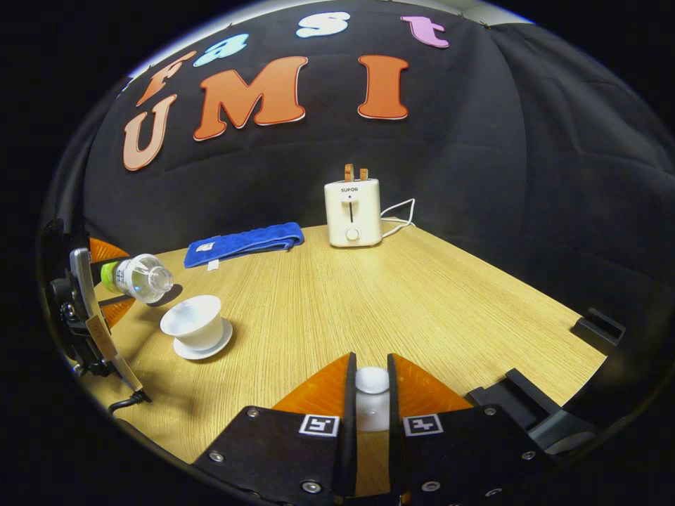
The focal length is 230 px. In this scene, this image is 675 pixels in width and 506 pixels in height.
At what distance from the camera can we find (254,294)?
35.5 centimetres

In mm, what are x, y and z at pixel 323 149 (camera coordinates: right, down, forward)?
(-52, -366, 635)

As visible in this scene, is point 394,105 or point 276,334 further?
point 394,105

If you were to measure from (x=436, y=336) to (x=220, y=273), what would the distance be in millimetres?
455

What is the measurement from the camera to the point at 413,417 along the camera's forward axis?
0.203 feet

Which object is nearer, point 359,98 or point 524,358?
point 524,358

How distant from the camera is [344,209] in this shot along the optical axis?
498 millimetres

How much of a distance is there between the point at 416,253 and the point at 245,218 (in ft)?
1.787

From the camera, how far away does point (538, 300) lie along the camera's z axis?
21.5 centimetres

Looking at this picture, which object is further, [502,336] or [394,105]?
[394,105]

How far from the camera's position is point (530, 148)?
1.358 feet

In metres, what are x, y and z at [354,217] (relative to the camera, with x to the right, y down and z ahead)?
(0.038, -0.091, 0.502)

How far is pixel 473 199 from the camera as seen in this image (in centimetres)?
64.1

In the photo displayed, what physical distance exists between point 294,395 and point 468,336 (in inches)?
7.58

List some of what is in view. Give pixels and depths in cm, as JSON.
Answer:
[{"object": "teacup lid", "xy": [372, 383], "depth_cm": 10.5}]

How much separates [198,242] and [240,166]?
0.300 meters

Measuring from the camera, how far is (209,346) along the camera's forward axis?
0.194 meters

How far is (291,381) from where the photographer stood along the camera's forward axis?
172 mm
